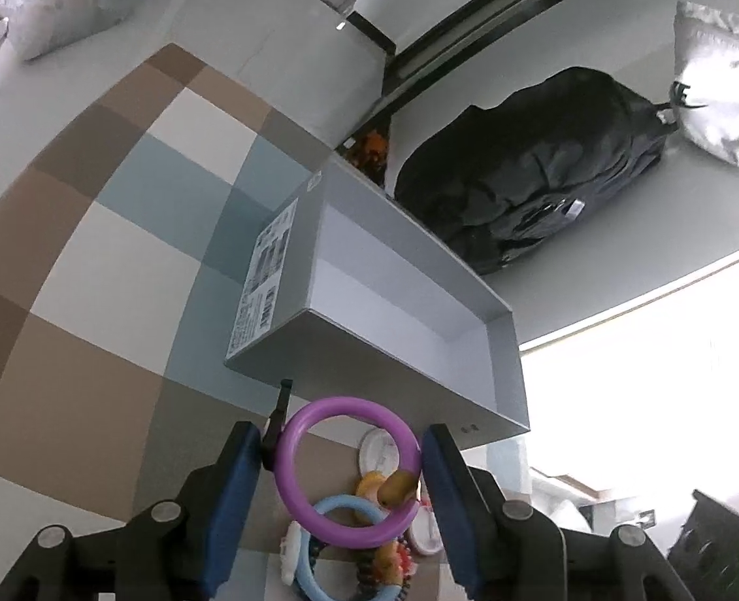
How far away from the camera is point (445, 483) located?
9.3cm

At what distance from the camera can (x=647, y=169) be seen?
0.488 metres

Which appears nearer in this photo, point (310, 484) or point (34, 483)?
point (34, 483)

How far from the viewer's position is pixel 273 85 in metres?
1.111

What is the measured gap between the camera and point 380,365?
0.168m

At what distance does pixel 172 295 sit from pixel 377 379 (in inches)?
3.98

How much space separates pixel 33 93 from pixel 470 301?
34.44 inches

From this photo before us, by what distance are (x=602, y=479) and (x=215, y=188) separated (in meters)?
1.566

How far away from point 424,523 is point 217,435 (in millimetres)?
142

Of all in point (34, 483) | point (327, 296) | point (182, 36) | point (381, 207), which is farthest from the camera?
point (182, 36)

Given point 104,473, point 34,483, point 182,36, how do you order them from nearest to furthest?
1. point 34,483
2. point 104,473
3. point 182,36

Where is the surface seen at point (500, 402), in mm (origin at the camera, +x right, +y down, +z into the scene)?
(92, 69, 263)

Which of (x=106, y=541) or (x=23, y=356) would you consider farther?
(x=23, y=356)

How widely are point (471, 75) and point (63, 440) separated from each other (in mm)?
1308

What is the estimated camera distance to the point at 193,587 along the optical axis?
0.182 ft

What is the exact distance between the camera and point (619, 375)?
0.603m

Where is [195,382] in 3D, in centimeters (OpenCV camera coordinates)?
(-7.5, 3.5, 16.0)

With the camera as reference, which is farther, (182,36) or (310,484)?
(182,36)

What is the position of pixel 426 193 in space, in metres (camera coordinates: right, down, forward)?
(0.091, -0.170, 0.623)

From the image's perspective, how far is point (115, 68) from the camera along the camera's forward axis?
0.687 meters

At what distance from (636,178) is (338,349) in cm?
59.3

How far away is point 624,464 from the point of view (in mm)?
1061

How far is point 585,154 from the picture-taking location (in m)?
0.452
